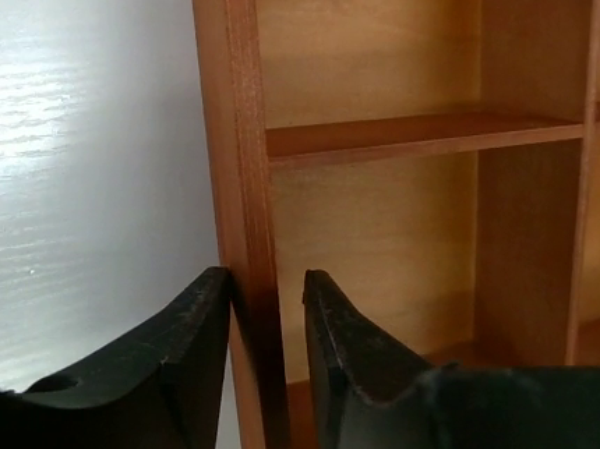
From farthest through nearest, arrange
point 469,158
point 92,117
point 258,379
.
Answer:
point 469,158, point 92,117, point 258,379

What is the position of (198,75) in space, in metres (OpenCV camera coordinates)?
(-0.027, -0.040, 0.145)

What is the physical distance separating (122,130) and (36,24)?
0.105 feet

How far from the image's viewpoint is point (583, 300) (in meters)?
0.21

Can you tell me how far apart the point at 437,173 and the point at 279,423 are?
3.59 inches

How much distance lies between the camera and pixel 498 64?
15.5cm

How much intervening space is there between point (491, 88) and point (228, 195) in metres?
0.09

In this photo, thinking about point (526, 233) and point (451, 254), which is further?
point (451, 254)

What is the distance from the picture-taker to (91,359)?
0.09m

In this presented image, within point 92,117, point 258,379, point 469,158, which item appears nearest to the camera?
point 258,379

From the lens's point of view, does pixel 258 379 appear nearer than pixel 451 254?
Yes

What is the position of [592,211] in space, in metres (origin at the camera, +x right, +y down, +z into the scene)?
(0.105, -0.005, 0.197)

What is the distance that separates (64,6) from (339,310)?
9.8cm

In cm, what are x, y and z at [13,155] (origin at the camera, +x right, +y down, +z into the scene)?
(-7.3, -1.8, 13.6)

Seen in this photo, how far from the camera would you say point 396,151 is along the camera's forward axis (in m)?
0.12

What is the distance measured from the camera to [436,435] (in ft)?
0.11

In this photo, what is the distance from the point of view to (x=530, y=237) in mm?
155

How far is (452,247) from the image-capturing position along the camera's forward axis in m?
0.18

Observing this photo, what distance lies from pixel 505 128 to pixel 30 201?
12.2cm

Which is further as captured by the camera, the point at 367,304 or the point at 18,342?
the point at 367,304

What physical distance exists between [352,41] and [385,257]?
6.7 cm

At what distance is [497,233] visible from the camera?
17.0cm

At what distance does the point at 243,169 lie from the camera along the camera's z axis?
104 mm
